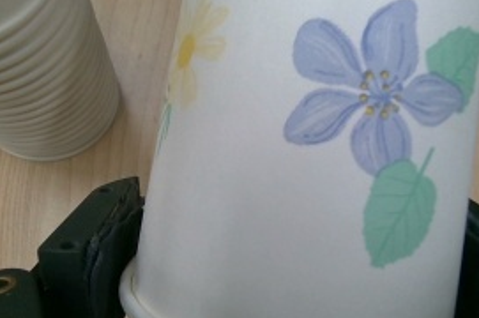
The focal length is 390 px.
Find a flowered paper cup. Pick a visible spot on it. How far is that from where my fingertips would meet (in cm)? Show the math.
Where the fingertips would meet: pixel (265, 204), depth ≈ 11.2 cm
Flowered paper cup: pixel (299, 205), depth ≈ 6.2 cm
Ahead = object depth - fingertip depth = 6.2 - 11.2 = -5.0 cm
Right of the fingertips ≈ 0.1 cm
Down from the fingertips ≈ -0.1 cm
Distance = sqrt(ahead^2 + right^2 + down^2) = sqrt((-5.0)^2 + 0.1^2 + (-0.1)^2) = 5.0 cm
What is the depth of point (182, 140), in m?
0.070
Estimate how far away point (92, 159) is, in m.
0.195
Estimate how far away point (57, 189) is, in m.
0.190
